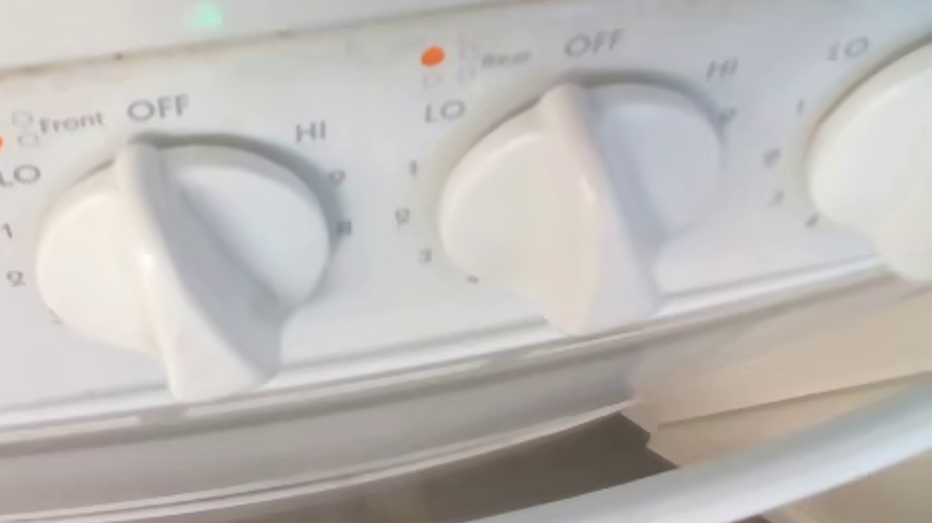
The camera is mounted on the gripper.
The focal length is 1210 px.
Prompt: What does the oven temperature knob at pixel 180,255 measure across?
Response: 0.043 m.

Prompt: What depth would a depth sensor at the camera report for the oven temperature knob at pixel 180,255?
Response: 0.189 m.

